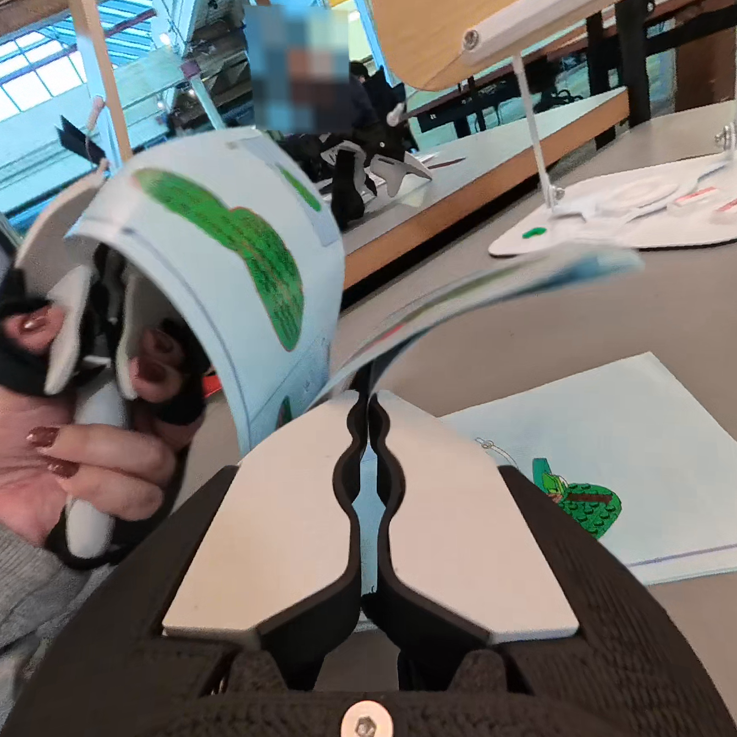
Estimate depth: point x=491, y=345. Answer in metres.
0.313
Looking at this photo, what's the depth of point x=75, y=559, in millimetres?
188
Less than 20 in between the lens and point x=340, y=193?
no
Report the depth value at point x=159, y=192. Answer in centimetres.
12.8
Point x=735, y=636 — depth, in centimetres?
11.8
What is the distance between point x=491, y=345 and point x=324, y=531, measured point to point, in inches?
10.1
